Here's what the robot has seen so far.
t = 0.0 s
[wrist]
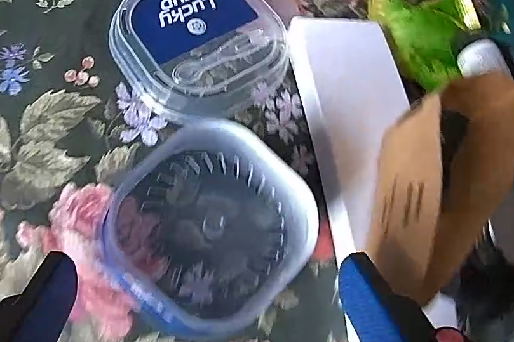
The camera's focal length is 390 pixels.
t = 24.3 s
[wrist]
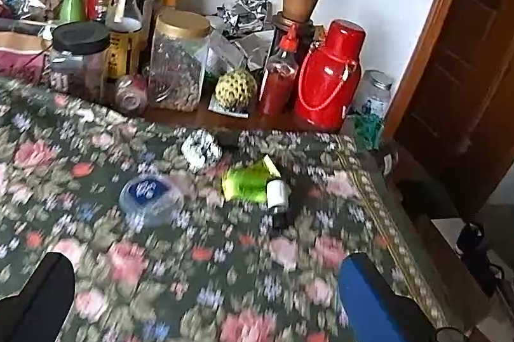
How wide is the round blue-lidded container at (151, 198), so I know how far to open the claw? 7.8 centimetres
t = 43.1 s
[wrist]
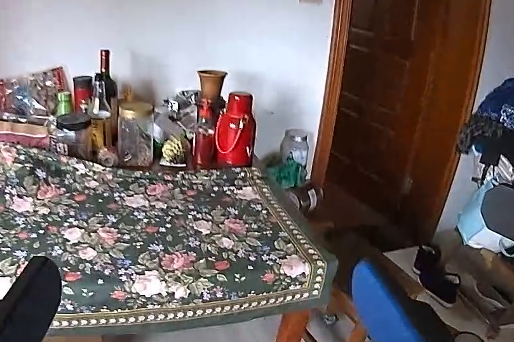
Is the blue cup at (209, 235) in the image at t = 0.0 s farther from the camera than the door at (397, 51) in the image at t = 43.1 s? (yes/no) No
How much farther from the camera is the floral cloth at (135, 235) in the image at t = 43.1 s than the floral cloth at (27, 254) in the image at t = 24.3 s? 33.7 centimetres
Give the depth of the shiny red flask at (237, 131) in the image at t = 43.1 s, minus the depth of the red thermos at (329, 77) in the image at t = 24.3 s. 37.4 centimetres
